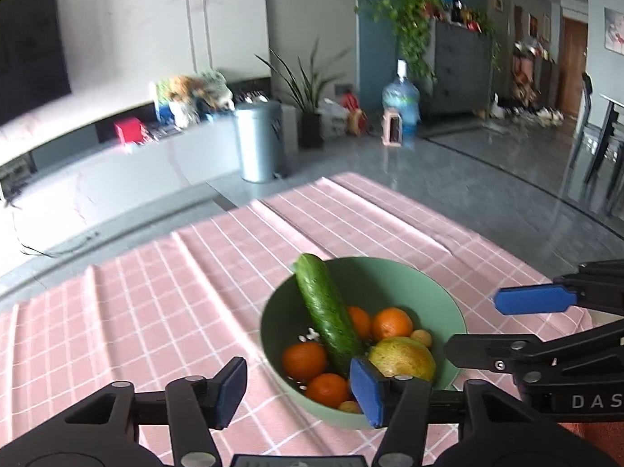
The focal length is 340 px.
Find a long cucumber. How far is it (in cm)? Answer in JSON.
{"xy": [328, 316], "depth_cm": 32.7}
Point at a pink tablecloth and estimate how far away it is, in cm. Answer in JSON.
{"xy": [139, 307], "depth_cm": 44.4}
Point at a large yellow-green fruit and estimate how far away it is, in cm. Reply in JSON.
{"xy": [403, 357], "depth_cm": 29.0}
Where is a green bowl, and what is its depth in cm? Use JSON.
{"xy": [409, 280], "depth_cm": 36.0}
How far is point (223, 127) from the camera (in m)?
1.61
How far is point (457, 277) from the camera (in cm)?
45.7
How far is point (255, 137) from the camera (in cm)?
152.2
